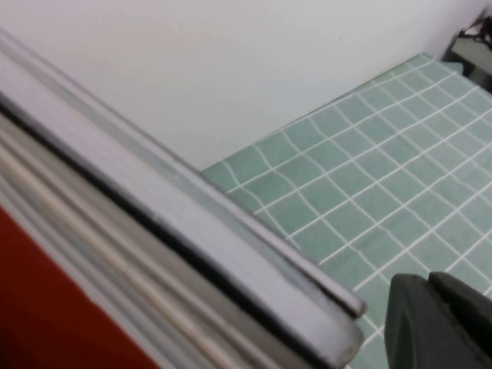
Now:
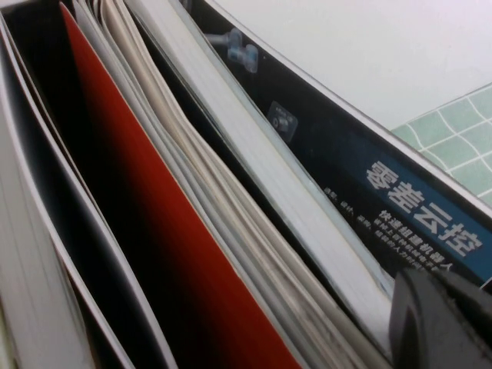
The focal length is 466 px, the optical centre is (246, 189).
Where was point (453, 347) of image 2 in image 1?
on the gripper
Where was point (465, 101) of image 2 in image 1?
[308, 120]
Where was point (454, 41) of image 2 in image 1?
[291, 60]
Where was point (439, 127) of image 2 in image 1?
[286, 147]
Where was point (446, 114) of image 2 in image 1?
[292, 133]
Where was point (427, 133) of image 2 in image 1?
[275, 153]
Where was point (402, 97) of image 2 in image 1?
[247, 117]
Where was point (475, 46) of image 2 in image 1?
[311, 65]
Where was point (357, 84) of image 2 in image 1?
[196, 103]
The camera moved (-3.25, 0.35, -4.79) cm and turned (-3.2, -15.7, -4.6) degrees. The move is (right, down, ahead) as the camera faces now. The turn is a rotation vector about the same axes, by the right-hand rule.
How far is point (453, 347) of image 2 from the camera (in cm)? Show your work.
Match in image 1: it moves with the camera, so can't triangulate
Estimated depth ≈ 8.0 cm
